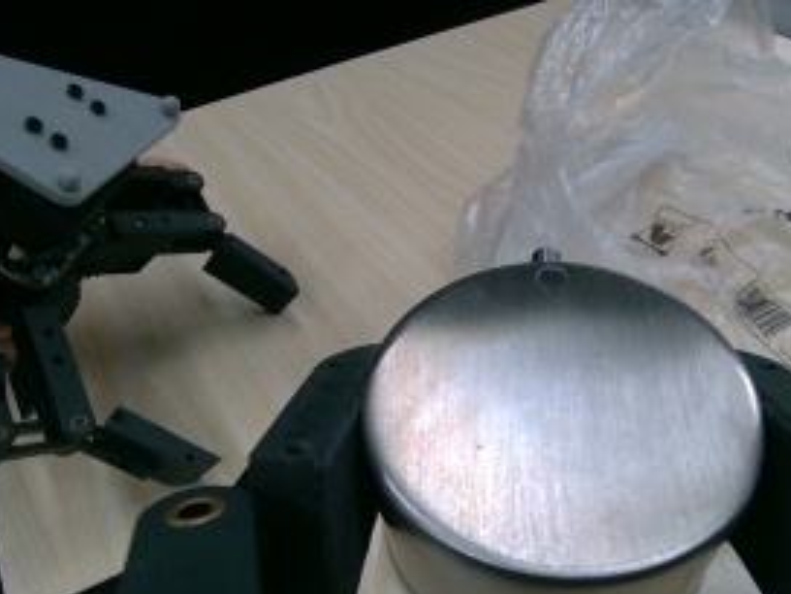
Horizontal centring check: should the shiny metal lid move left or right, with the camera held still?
left
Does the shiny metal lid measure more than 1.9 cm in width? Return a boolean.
true
